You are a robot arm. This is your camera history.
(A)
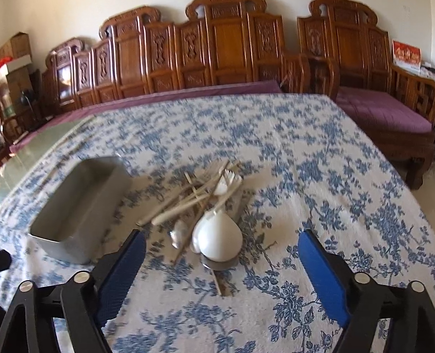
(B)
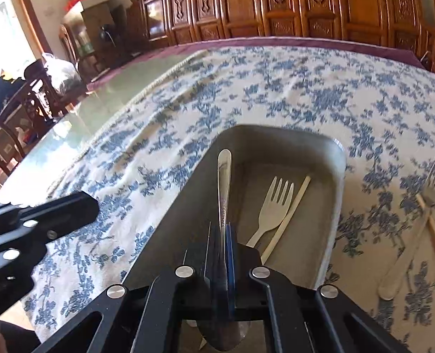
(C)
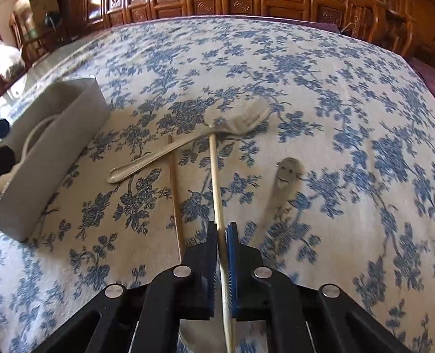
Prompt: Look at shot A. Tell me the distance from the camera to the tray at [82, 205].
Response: Roughly 358 millimeters

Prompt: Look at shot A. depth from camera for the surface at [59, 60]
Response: Roughly 1346 millimeters

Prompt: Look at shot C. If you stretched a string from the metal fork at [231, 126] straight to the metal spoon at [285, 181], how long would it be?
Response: Roughly 82 millimeters

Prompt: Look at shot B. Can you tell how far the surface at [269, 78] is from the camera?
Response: Roughly 392 millimeters

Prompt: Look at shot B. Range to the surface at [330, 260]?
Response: Roughly 157 millimeters

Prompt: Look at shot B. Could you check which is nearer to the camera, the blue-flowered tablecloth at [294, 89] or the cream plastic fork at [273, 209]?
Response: The cream plastic fork

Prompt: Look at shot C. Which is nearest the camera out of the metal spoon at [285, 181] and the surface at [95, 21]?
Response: The metal spoon at [285, 181]

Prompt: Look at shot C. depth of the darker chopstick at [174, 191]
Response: Roughly 174 millimeters

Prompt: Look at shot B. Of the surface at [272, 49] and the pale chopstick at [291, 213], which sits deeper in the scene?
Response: The surface at [272, 49]

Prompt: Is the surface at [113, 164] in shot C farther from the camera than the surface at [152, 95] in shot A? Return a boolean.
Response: False

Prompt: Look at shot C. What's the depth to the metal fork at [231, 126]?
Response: Roughly 215 millimeters

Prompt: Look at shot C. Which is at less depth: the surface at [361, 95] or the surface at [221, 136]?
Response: The surface at [221, 136]

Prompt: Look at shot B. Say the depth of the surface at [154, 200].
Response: Roughly 250 millimeters

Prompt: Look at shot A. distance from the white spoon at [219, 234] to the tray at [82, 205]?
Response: Roughly 282 millimeters

